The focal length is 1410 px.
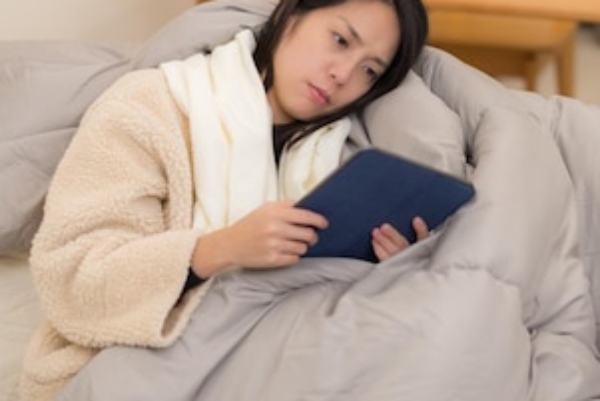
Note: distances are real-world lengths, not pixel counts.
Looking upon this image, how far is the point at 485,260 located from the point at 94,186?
20.4 inches

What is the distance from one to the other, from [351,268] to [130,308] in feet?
0.92

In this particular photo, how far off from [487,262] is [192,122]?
1.44ft

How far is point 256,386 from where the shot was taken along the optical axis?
1.71 metres

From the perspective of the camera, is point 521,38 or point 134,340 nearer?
point 134,340

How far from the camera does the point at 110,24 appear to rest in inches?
133

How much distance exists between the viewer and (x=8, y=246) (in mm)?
1997

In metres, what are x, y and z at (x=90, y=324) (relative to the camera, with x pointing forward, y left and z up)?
(1.80, 0.26, -0.16)

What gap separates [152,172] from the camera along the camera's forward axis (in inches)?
73.4

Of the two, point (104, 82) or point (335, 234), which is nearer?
point (335, 234)

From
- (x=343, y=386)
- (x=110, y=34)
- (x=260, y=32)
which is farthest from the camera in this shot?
(x=110, y=34)

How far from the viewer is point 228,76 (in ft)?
6.28

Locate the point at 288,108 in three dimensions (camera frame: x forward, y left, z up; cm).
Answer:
(194, 2, 13)

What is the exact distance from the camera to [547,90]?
4.34 meters

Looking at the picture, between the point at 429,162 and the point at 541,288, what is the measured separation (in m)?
0.22

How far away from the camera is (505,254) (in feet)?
5.68

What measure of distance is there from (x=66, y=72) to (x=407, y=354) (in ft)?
2.50

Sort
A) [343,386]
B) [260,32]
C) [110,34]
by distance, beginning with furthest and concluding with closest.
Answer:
[110,34] > [260,32] > [343,386]

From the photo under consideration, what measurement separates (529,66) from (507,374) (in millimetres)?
1877

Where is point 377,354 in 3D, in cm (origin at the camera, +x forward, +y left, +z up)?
(166, -9, -18)

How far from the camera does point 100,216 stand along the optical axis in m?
1.82

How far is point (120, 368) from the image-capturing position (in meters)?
1.73

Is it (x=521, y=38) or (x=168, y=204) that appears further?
(x=521, y=38)
